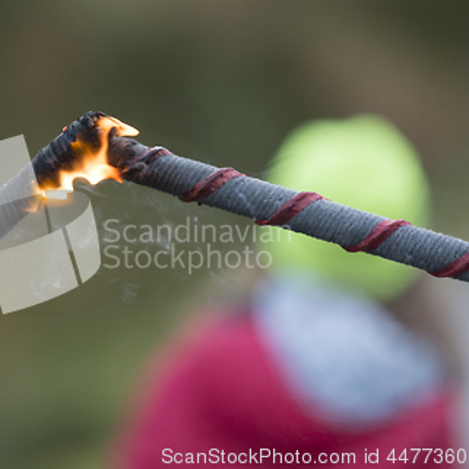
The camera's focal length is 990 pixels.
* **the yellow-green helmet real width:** 20.8 cm
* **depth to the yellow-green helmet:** 118.9 cm
